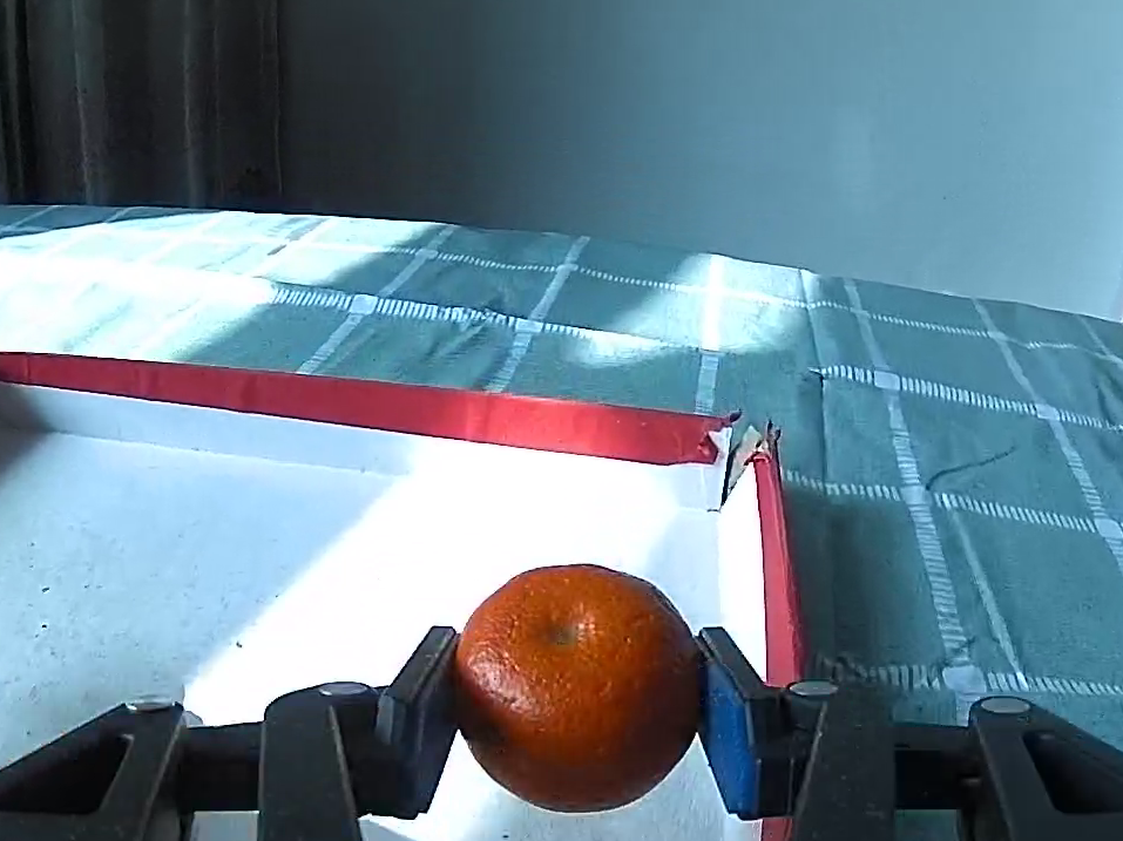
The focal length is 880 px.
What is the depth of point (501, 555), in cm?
27.6
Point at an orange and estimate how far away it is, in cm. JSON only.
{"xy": [575, 663], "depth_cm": 11.9}
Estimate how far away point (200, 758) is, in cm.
8.3
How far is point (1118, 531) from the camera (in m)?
0.315
